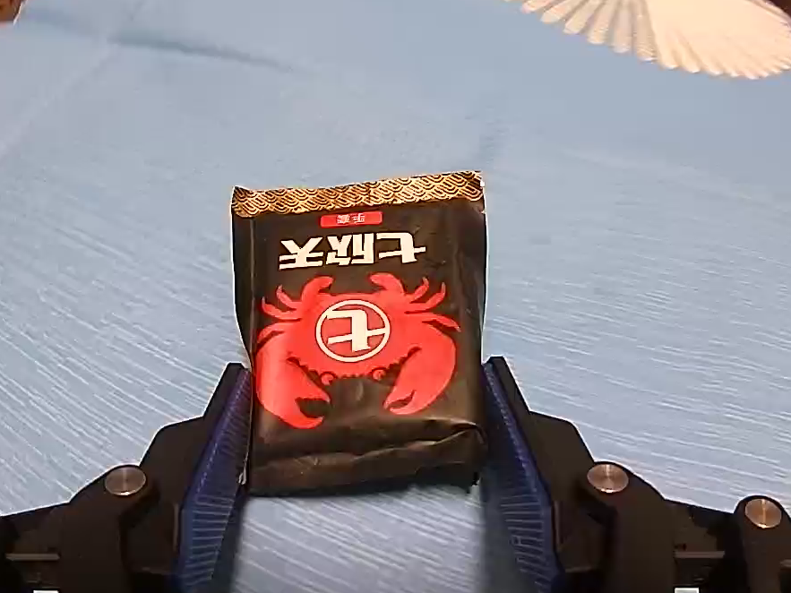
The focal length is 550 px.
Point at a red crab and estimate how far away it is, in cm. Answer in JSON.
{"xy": [322, 336], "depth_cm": 12.3}
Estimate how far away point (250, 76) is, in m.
0.226
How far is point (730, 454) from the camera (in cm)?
11.9
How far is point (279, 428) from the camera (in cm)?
11.1
